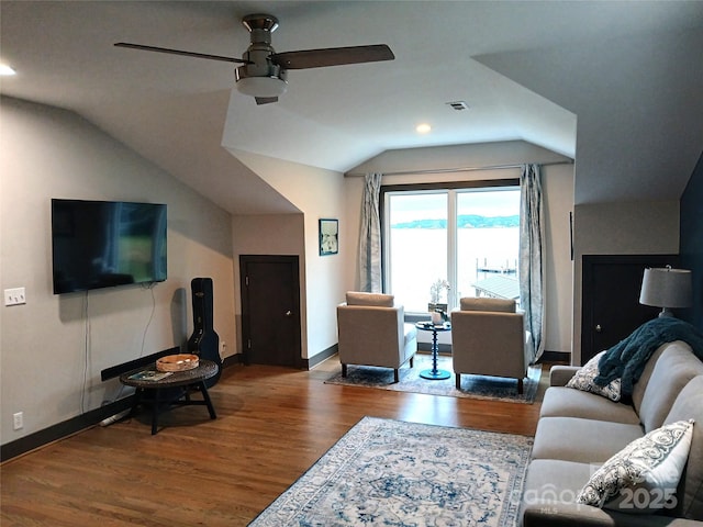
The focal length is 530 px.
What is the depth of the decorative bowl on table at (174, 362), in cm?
459.0
